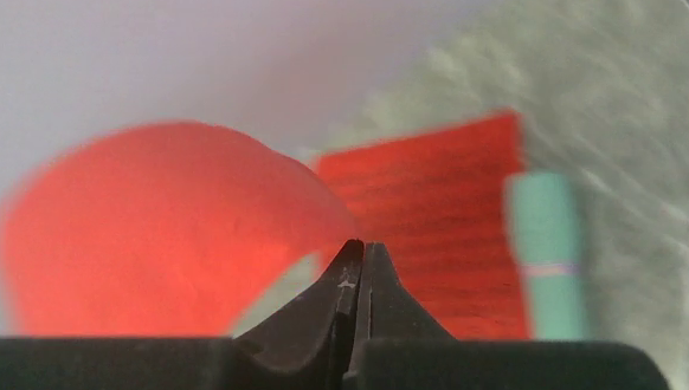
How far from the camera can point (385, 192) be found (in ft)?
1.53

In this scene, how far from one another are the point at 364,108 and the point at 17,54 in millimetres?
278

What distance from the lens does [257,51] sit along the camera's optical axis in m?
0.39

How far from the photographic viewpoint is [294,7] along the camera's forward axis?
36.2 cm

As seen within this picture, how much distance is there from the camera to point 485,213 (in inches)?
15.91

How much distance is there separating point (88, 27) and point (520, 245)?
314mm

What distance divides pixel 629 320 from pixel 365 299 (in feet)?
1.01

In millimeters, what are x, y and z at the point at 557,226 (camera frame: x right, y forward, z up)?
(142, 334, -21)

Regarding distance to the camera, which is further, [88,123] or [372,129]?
[372,129]

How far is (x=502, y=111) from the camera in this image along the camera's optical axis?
16.13 inches

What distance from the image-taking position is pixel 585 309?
338mm

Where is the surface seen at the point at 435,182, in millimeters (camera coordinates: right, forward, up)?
(78, 436, 11)

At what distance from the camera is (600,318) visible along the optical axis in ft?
1.13

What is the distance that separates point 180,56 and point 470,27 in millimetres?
240

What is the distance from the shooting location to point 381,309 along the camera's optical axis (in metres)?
0.09

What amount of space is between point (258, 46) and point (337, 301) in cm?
32.4

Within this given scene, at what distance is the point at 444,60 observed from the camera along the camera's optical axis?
0.45 meters

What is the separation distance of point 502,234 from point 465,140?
0.09 metres

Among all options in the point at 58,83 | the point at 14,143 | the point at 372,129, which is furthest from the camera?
the point at 372,129

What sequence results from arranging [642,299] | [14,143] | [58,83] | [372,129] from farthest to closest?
[372,129]
[14,143]
[58,83]
[642,299]

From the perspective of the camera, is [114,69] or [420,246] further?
[420,246]

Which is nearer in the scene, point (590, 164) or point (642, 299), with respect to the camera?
point (642, 299)

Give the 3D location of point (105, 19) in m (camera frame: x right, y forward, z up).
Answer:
(-0.147, 0.326, 0.109)
